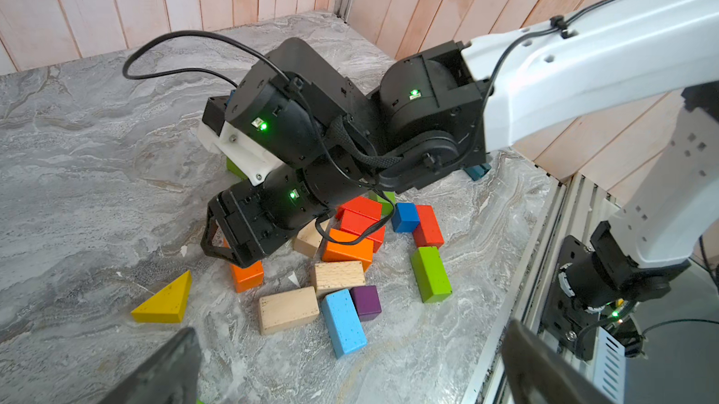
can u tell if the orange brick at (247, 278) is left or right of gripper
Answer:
Left.
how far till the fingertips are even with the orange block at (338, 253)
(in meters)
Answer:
0.220m.
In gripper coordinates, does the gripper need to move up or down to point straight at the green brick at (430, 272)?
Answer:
Down.
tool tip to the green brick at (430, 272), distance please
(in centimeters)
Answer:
31.7cm.
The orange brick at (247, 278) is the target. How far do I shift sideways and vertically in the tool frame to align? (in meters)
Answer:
Left 0.109m; down 0.162m.
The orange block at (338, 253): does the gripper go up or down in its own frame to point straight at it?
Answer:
Down.
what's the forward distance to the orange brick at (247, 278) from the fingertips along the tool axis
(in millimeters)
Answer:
176mm.
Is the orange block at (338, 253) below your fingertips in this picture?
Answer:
Nope.
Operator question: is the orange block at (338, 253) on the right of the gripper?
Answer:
Nope.
